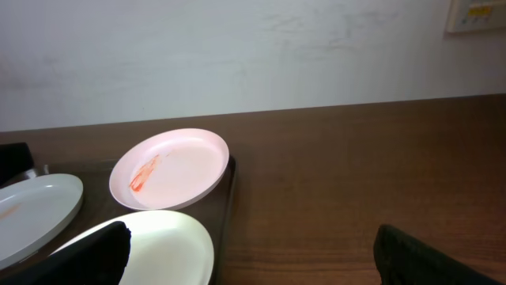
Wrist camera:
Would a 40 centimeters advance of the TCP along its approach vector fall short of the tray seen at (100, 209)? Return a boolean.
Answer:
False
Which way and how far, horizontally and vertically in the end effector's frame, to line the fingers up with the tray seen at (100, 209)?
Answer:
0.223 meters left; 0.176 meters down.
